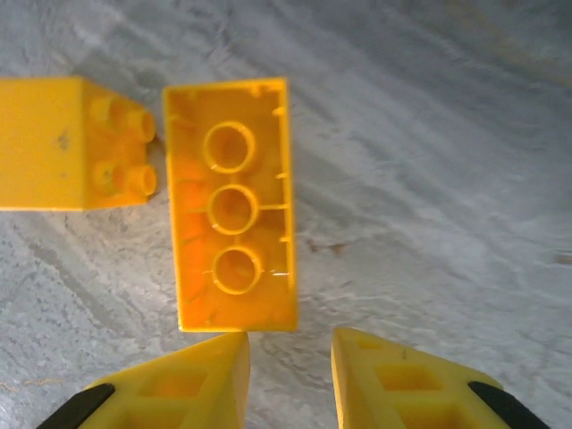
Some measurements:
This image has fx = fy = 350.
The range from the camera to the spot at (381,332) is 11 centimetres.
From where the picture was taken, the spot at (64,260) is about 12 centimetres away.
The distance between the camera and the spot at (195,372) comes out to 7 centimetres.
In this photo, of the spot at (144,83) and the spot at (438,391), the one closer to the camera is the spot at (438,391).
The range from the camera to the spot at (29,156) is 8 centimetres.
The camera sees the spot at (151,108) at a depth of 11 centimetres.
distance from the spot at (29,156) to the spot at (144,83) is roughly 4 centimetres
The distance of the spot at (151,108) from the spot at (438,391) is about 11 centimetres.
